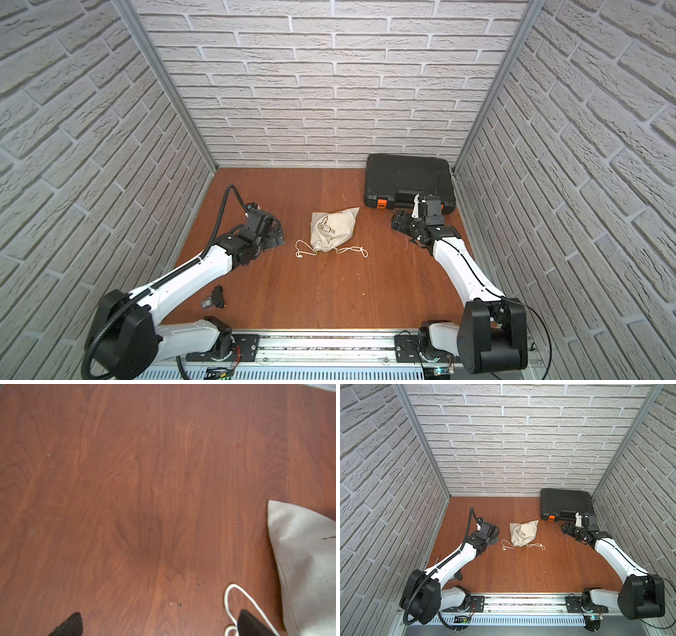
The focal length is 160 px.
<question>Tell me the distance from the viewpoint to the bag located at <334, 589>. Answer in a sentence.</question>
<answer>From the lens, the bag located at <334, 589> is about 16.3 cm away.</answer>
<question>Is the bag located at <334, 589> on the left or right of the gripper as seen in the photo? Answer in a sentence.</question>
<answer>Relative to the gripper, the bag located at <334, 589> is on the right.</answer>
